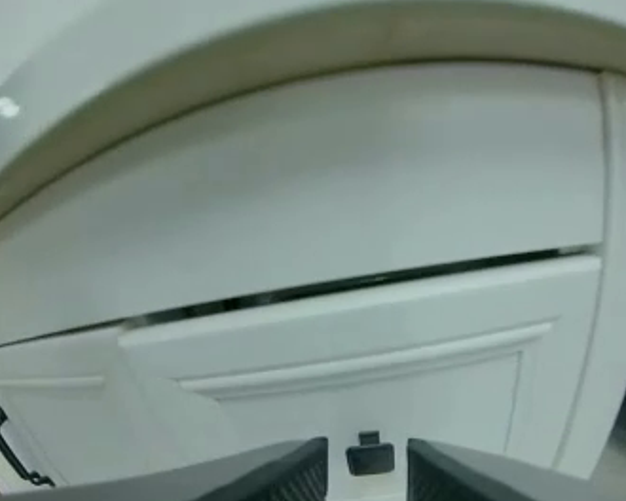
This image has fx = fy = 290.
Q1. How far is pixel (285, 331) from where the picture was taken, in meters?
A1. 0.146 meters

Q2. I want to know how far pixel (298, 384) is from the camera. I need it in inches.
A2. 6.0 inches

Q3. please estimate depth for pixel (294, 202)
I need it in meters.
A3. 0.134 meters

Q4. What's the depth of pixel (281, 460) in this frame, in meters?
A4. 0.078 meters

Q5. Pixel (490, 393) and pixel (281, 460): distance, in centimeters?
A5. 13.3 centimeters

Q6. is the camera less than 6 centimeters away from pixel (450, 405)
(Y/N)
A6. N

